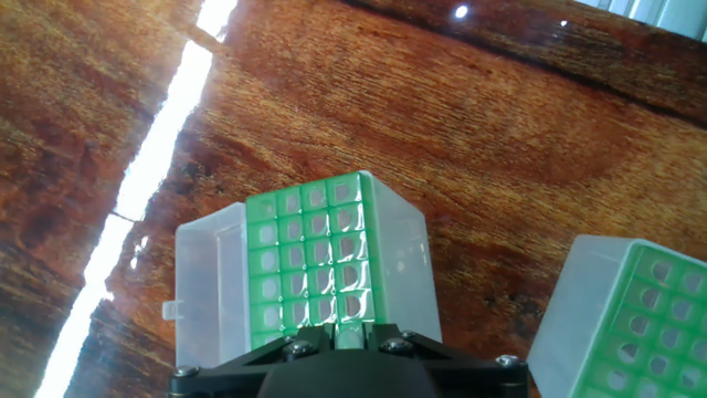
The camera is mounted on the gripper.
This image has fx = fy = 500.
Less than 80 cm between the lens and the point at (x=308, y=133)?
Yes.
What's the distance from my viewpoint to the point at (x=655, y=283)?
28.4 cm.
What is the distance between the camera and the point at (x=175, y=208)?
46.6 cm.
depth of the point at (x=570, y=186)
41.7 cm.
How far is the point at (x=234, y=39) from where the picture was taken?
46.0 cm.
Using depth, how far is the point at (x=175, y=208) from the point at (x=570, y=186)?
35.1 cm.
